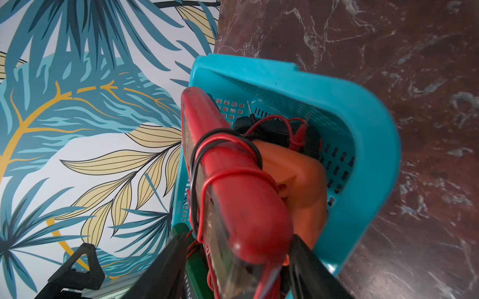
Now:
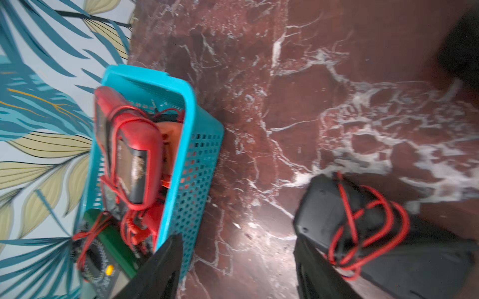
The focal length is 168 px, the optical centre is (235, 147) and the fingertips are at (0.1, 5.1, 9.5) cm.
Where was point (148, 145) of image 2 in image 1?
[263, 253]
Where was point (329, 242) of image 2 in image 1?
out of view
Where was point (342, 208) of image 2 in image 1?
out of view
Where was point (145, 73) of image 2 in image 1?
[244, 65]
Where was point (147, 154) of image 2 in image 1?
[262, 270]
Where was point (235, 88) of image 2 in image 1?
[415, 77]
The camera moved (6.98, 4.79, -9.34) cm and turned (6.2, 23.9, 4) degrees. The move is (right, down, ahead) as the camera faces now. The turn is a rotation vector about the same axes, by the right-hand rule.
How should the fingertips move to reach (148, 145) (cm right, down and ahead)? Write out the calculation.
Same point in image 1: (263, 253)
Lens distortion: small
With the camera's turn undone = (263, 253) rotated by (-6.2, -23.9, -4) degrees = (200, 282)
Shift in y = 282 - 145 = 137 px
Pixels from centre = 282 - 147 = 135 px
Depth = (focal length * move down - pixels from centre * move ahead) / shift = (168 * 4.79 - 135 * (-9.34)) / 137 = (804.72 - (-1260.9)) / 137 = 2065.62 / 137 = 15.1 cm
Right of the camera = (x - centre x) * depth / focal length = (148 - 235) * 15.1 / 168 = -7.8 cm
Down from the camera = (y - centre y) * depth / focal length = (145 - 147) * 15.1 / 168 = -0.2 cm
Offset = (right, down, depth) - fingertips = (-7.8, -0.2, 15.1) - (0.1, 5.1, 9.5) = (-7.9, -5.3, 5.6) cm
Between the fingers? no
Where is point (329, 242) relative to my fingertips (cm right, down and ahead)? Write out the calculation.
Same point in image 1: out of view, so can't triangulate
Depth ≈ 15.7 cm
Right of the camera ≈ 8.8 cm
Down from the camera ≈ 8.3 cm
Offset = (right, down, depth) - fingertips = (8.8, 8.3, 15.7) - (0.1, 5.1, 9.5) = (8.7, 3.2, 6.2) cm
Between the fingers? no
